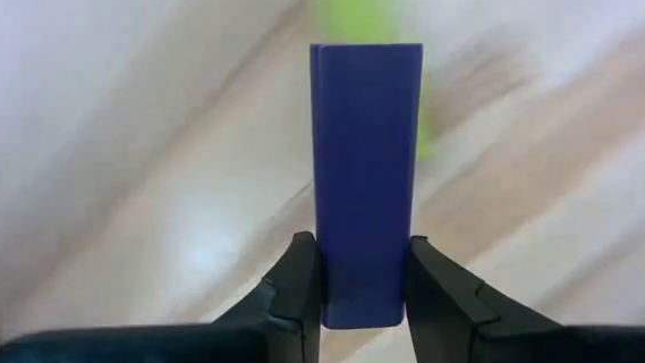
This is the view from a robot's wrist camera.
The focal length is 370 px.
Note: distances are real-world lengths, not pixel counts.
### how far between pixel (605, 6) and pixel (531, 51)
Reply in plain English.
The distance of pixel (605, 6) from pixel (531, 51) is about 3.7 cm.

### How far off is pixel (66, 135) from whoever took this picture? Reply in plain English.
Pixel (66, 135) appears at a camera distance of 16.7 cm.

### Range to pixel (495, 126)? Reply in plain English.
The distance from the camera to pixel (495, 126) is 17.3 cm.

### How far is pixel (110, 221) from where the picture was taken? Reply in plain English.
From where the picture was taken, pixel (110, 221) is about 18.0 cm away.

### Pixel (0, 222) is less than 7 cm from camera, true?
no

